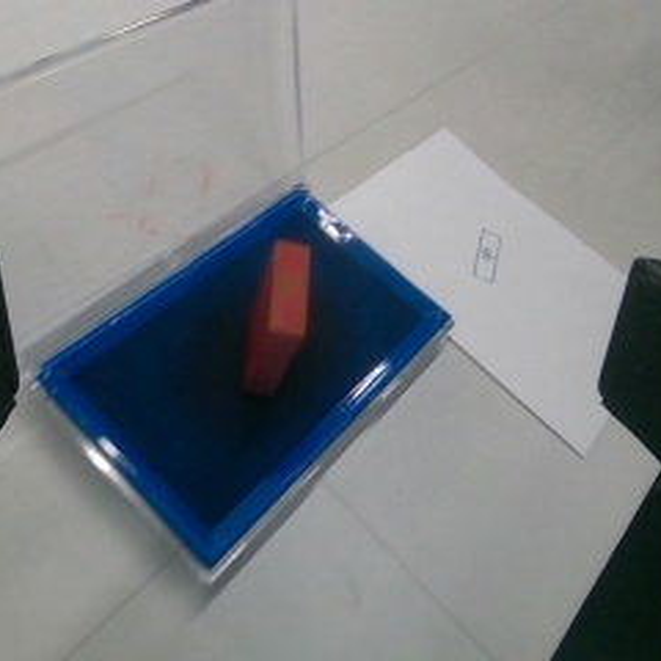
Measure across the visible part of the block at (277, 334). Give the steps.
Physical size ≈ 5.1 cm
Opposite edges: (262, 395), (300, 243)
Size in pixels = √((300 − 262)² + (395 − 243)²) = 157 px
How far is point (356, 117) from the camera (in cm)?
30.6
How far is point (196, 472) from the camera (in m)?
0.184
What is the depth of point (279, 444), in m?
0.194
